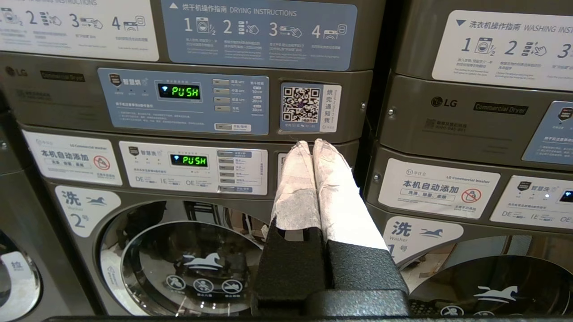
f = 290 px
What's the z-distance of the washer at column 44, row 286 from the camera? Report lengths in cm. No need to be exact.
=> approximately 81cm
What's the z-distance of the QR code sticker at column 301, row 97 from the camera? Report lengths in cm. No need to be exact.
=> approximately 49cm
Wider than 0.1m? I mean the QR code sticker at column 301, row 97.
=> no
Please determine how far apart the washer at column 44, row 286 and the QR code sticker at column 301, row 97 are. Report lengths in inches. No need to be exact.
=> approximately 35in
